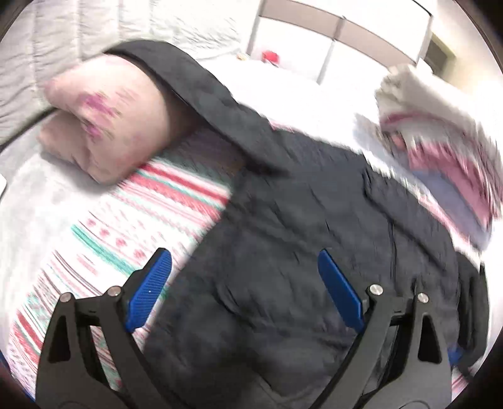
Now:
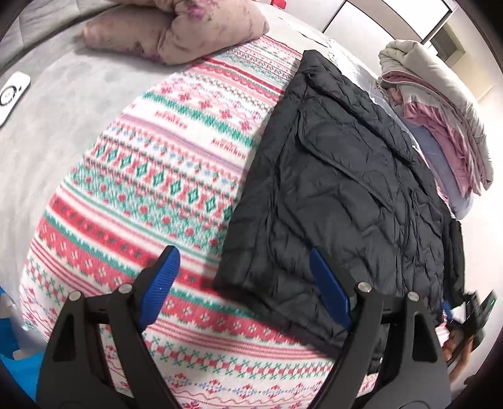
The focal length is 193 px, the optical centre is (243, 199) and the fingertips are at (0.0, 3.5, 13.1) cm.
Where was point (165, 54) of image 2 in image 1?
[93, 173]
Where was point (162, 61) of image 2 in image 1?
[94, 180]
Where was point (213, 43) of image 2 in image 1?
[134, 155]
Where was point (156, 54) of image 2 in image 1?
[87, 174]
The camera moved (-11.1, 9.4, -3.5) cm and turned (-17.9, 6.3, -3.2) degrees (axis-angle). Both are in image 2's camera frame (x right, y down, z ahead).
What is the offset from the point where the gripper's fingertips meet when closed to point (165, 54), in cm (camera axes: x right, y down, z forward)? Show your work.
In image 1: (93, 173)
Lens distortion: too large to triangulate
Depth by eye ≈ 18.4 cm
Right of the camera ≈ -10.3 cm
Down from the camera ≈ -19.0 cm
Offset = (right, down, depth) - fingertips = (-10.3, -19.0, 18.4) - (0.0, 3.5, 13.1) = (-10.3, -22.5, 5.3) cm
Would the fingertips close on that exact spot? no
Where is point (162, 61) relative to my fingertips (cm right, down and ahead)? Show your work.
In image 1: (94, 180)
Lens distortion: too large to triangulate
Depth by eye ≈ 19.6 cm
Right of the camera ≈ -11.1 cm
Down from the camera ≈ -18.8 cm
Offset = (right, down, depth) - fingertips = (-11.1, -18.8, 19.6) - (0.0, 3.5, 13.1) = (-11.1, -22.3, 6.5) cm
Would the fingertips close on that exact spot? no
